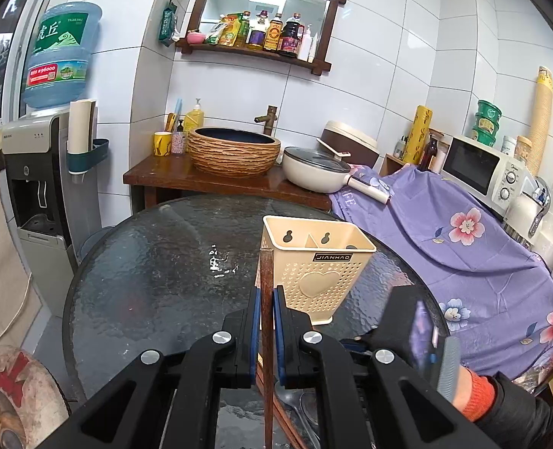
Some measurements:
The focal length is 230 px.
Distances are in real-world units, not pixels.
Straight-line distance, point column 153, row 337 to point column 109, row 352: 71 mm.
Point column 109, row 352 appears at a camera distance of 214 mm.
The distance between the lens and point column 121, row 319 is 266 mm.
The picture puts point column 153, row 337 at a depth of 261 mm.
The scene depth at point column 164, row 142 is 938 mm.
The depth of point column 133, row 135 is 733 mm.
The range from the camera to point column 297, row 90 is 1067 mm.
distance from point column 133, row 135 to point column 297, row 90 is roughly 821 mm
